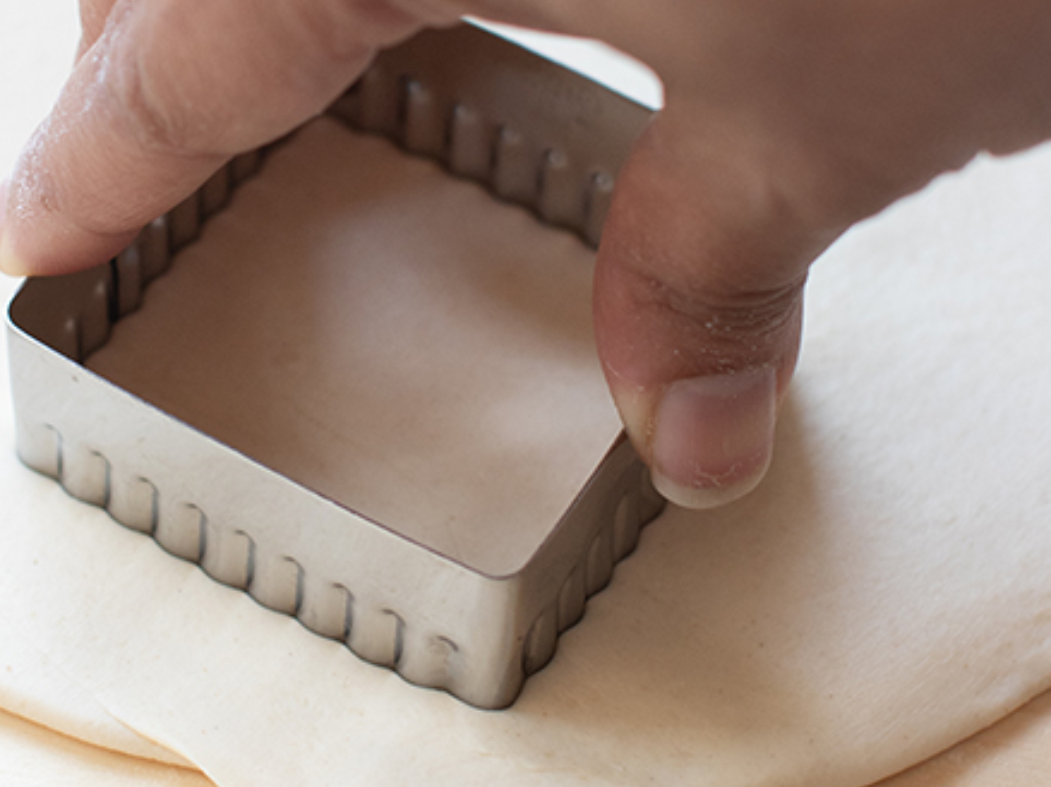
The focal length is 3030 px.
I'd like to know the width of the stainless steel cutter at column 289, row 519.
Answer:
5.5cm.
